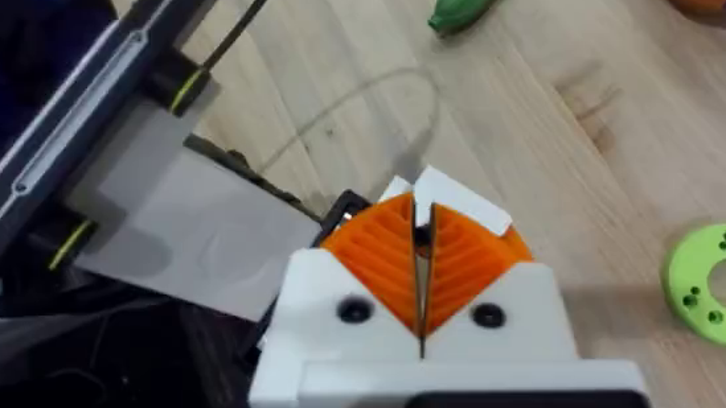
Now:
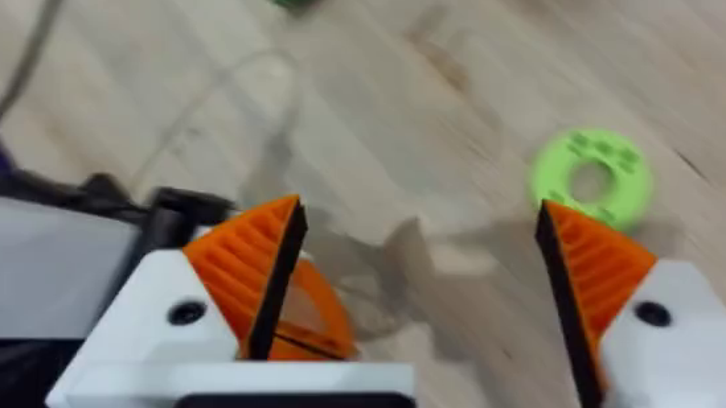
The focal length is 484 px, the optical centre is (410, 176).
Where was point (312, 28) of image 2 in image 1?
[464, 58]
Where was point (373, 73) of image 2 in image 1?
[516, 114]
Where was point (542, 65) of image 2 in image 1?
[697, 145]
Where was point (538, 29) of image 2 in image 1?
[700, 108]
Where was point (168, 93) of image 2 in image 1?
[311, 90]
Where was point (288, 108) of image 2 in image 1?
[423, 131]
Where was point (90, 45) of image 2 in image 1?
[250, 31]
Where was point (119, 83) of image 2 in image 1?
[268, 72]
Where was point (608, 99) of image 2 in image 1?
out of view
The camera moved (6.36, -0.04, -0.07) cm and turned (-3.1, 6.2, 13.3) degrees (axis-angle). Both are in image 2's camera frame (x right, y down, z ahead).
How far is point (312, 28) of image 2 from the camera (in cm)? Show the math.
In image 1: (464, 58)
Lens distortion: small
Without the rotation = (464, 58) rotated by (3.1, -6.2, -13.3) degrees = (380, 27)
Disparity in x = 380 − 312 = 68 px
Pixels from centre = 380 − 410 = -30 px
Depth = (focal length × move right − pixels from centre × move ahead) / disparity = (484 × 6.36 − (-30) × (-0.07)) / 68 = (3078.24 − 2.1) / 68 = 3076.14 / 68 = 45.2 cm
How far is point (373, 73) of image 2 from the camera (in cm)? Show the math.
In image 1: (516, 114)
Lens distortion: small
Without the rotation = (516, 114) rotated by (3.1, -6.2, -13.3) degrees = (443, 72)
Disparity in x = 443 − 373 = 70 px
Pixels from centre = 443 − 410 = 33 px
Depth = (focal length × move right − pixels from centre × move ahead) / disparity = (484 × 6.36 − 33 × (-0.07)) / 70 = (3078.24 − (-2.31)) / 70 = 3080.55 / 70 = 44.0 cm
